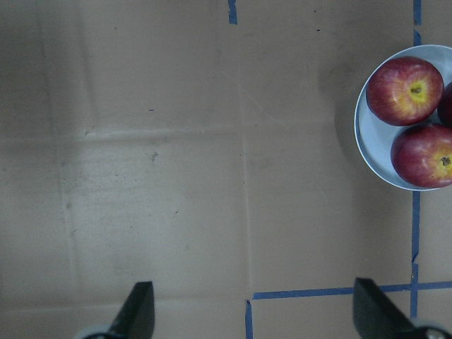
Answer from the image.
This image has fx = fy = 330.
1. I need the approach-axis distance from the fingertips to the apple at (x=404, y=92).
0.212 m
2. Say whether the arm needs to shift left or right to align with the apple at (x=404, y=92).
right
